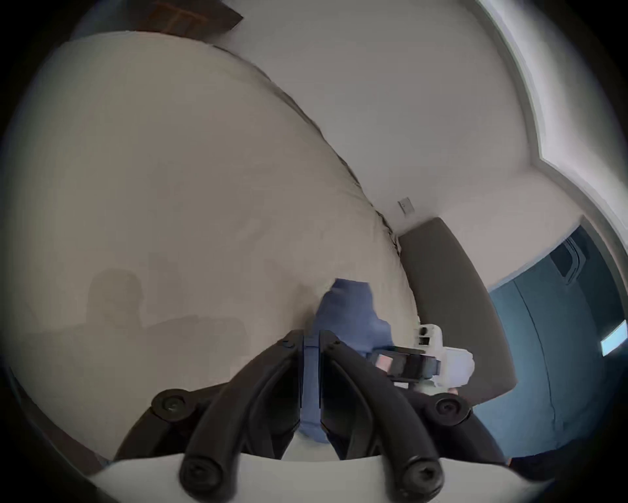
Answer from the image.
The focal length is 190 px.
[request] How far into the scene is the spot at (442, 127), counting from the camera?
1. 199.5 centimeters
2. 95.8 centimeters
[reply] 2.
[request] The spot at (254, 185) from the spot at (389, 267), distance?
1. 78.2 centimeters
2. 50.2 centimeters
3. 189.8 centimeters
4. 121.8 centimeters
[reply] 1.
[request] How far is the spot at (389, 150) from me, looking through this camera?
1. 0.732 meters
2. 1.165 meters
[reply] 2.
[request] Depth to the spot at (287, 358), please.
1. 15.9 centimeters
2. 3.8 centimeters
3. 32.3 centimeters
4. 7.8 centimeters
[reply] 4.
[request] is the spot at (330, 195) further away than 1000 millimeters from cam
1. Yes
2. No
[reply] 2.
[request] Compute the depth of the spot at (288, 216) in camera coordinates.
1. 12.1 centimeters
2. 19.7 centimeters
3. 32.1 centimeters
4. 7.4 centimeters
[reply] 3.
